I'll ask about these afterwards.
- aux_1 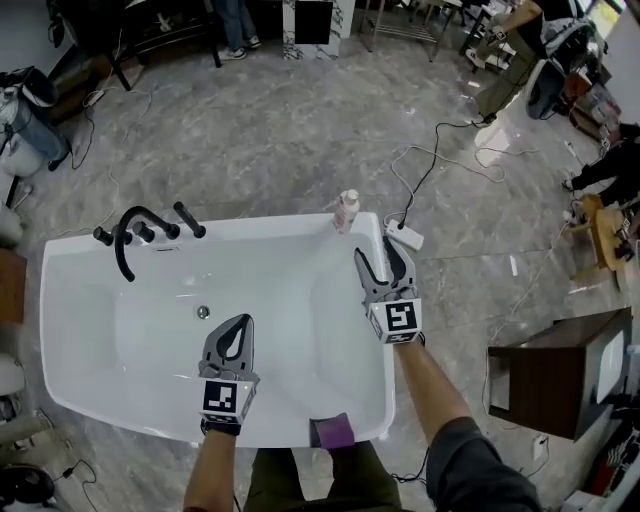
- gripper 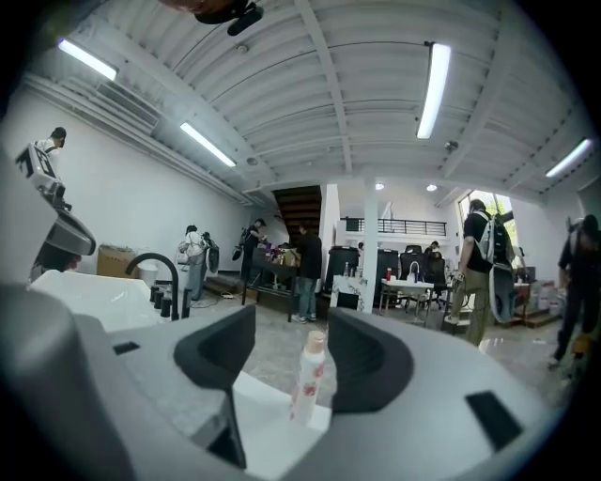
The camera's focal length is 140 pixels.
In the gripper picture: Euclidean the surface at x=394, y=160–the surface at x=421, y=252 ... 6 ft
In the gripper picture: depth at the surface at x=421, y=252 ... 7 ft
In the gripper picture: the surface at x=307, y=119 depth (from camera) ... 6 ft
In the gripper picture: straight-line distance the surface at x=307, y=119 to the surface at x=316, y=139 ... 1 ft
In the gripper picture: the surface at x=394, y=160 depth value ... 7 ft
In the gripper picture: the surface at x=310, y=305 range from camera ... 7 ft
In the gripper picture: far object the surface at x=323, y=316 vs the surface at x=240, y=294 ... the surface at x=240, y=294
